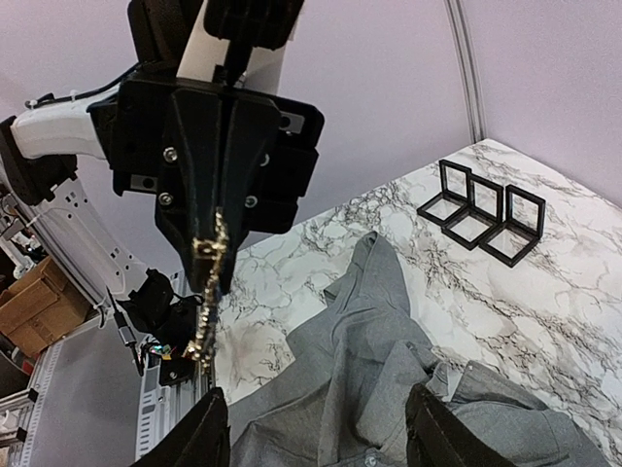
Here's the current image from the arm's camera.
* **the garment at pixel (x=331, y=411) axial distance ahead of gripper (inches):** 5.0
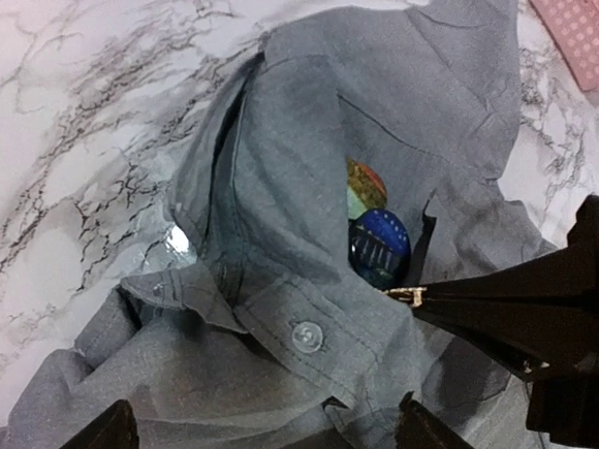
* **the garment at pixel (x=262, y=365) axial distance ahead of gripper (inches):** 1.4
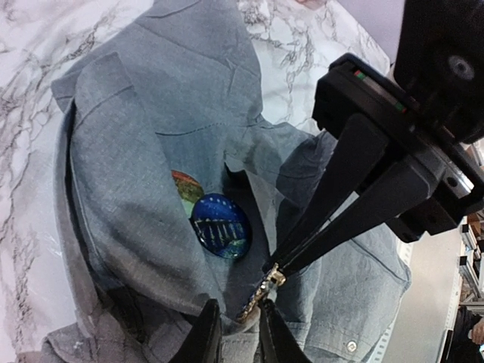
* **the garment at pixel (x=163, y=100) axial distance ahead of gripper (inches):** 6.0
